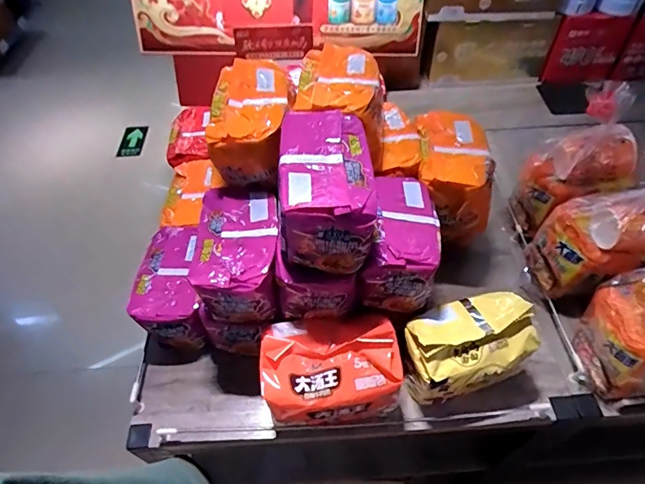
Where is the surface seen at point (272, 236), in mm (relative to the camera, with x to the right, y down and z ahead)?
(-83, -10, 721)

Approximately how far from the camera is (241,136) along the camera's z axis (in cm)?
70.0

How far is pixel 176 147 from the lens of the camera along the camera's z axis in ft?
3.386

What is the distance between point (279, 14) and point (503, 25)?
0.650 metres

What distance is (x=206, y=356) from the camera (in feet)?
2.802

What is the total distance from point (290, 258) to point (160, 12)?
97.3 cm

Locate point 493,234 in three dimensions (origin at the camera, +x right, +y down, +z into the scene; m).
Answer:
(0.402, -0.017, 1.025)

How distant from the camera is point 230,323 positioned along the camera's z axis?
761 mm

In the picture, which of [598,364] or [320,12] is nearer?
[598,364]

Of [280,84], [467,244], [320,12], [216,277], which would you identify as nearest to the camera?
[216,277]

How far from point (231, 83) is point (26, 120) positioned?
145.6 cm

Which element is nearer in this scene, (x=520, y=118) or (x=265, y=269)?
(x=265, y=269)

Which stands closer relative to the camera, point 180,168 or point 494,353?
point 494,353

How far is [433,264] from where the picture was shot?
665mm

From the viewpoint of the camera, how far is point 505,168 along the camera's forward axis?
1.237 m

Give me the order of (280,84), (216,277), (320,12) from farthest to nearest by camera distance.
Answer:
1. (320,12)
2. (280,84)
3. (216,277)

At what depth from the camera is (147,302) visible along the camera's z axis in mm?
797

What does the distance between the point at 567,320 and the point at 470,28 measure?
882 millimetres

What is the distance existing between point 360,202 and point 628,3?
3.903ft

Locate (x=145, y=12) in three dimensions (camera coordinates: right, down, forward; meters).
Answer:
(-0.489, -0.635, 1.205)

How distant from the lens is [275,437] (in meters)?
0.757

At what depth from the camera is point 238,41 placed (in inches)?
44.36

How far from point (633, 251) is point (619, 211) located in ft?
0.273
